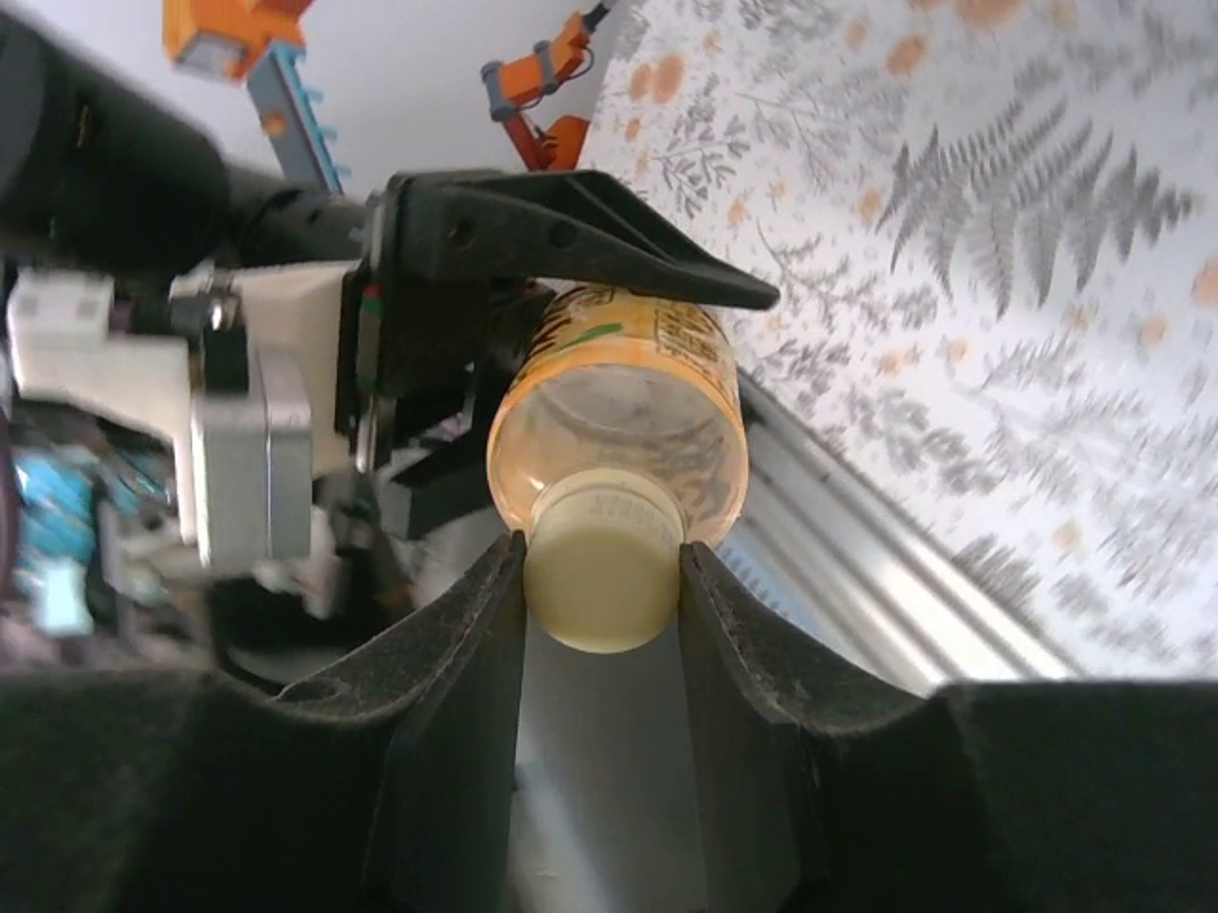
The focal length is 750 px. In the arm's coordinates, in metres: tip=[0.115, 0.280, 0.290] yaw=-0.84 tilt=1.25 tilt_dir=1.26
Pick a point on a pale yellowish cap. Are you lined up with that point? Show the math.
Pale yellowish cap: at (602, 567)
Where the gripper would land, going straight down: (1184, 534)
Gap right in the picture ≈ 0.012 m (measured in the arm's xy plane; from this camera angle, the point appears left of the landing spot)
Gap up in the picture ≈ -0.003 m
Picture right, in the arm's axes = (cos(yaw), sin(yaw)) = (cos(-0.84), sin(-0.84)) = (0.667, -0.745)
Picture up, in the arm's axes = (-sin(yaw), cos(yaw)) = (0.745, 0.667)
Move = gap right * picture right + gap up * picture up = 0.012 * (0.667, -0.745) + (-0.003) * (0.745, 0.667) = (0.006, -0.011) m
Target = tip + move = (0.115, 0.280) + (0.006, -0.011) = (0.121, 0.269) m
Length of the move = sqrt(0.006^2 + (-0.011)^2) = 0.013 m
Lined up (within 0.02 m)? 0.013 < 0.02, so yes
